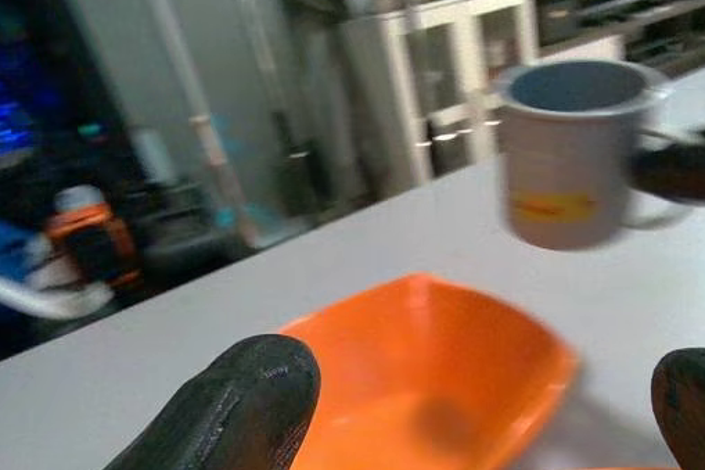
Query: From the image, estimate how long the grey mug really is.
Result: 10.3 centimetres
Query: I need the width of the grey mug.
Result: 6.6 centimetres
Query: Please tell me the depth of the grey mug as seen from the camera.
Result: 26.5 centimetres
